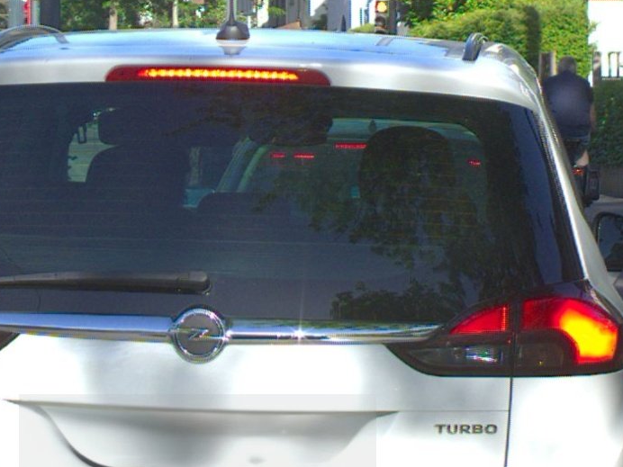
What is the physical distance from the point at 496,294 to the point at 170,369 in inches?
25.5

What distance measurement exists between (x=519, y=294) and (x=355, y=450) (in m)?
0.44

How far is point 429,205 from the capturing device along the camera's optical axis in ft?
19.6

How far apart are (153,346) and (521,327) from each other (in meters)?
0.71

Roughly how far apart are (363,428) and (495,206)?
1.66 feet

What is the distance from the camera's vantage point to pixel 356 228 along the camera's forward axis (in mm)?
5983

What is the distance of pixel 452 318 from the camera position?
6.14m

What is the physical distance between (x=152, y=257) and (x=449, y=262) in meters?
0.59

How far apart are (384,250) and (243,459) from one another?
19.8 inches

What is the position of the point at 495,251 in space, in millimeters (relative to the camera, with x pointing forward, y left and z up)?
(6040, -359, -34)

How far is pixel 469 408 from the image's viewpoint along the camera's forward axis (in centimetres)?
596

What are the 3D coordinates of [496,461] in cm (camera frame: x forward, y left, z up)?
(602, -36, -44)

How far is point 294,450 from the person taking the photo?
6.01m

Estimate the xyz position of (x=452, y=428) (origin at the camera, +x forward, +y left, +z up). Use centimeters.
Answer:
(599, -27, -37)

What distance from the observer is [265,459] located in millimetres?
6071

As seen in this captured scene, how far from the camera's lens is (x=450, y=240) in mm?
6041

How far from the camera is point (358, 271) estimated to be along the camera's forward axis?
19.7ft

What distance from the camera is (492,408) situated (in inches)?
235
